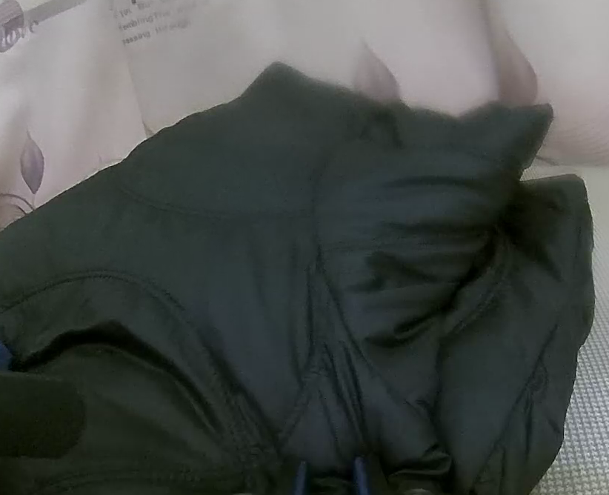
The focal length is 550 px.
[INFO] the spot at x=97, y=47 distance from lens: 68.4cm
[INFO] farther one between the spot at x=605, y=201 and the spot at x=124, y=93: The spot at x=124, y=93
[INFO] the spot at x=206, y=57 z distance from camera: 62.9cm
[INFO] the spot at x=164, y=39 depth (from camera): 61.5cm
